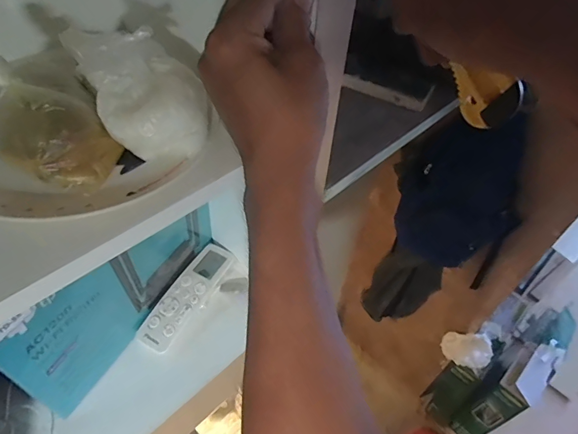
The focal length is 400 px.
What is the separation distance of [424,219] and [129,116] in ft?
3.376

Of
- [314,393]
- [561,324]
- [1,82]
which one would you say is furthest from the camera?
[561,324]

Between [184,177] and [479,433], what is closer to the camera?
[184,177]

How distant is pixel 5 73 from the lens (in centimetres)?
28.4

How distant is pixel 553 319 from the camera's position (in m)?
1.745

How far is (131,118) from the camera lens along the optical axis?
0.935ft

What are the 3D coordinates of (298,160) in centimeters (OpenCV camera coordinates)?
(0.6, -3.4, 23.8)

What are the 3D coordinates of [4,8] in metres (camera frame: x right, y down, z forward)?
(-0.277, -0.203, 0.387)

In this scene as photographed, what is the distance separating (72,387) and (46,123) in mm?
337

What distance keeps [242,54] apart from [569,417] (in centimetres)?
239.6

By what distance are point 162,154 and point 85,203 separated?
0.064m

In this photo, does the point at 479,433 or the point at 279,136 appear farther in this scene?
the point at 479,433

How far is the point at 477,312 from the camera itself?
1520 mm

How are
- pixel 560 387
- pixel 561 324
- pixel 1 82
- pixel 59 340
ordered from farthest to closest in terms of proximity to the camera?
pixel 560 387 > pixel 561 324 > pixel 59 340 > pixel 1 82

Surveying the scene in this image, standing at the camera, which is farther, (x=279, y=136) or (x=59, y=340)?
(x=59, y=340)

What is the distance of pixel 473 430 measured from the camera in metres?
1.813

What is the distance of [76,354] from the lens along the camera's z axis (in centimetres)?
45.5

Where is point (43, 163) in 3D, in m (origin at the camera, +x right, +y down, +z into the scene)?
(-0.171, -0.037, 0.278)

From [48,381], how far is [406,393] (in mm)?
2089

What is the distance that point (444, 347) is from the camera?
1638 millimetres

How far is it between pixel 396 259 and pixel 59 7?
1376mm

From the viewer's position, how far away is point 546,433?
185.5 cm

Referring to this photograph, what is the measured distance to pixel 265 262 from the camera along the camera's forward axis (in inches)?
8.95
